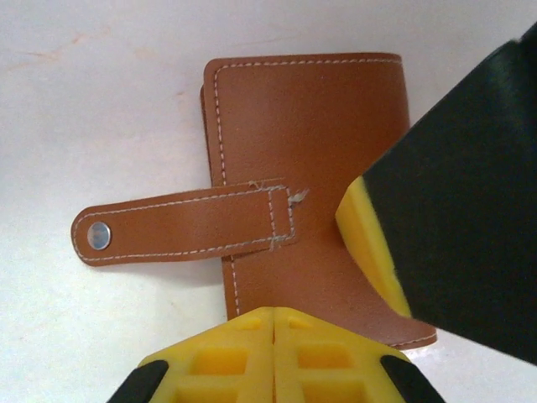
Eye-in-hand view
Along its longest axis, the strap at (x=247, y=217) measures 76 mm.
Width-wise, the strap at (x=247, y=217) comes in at 22 mm.
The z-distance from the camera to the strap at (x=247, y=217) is 106 mm.
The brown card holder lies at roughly 110 mm from the camera.
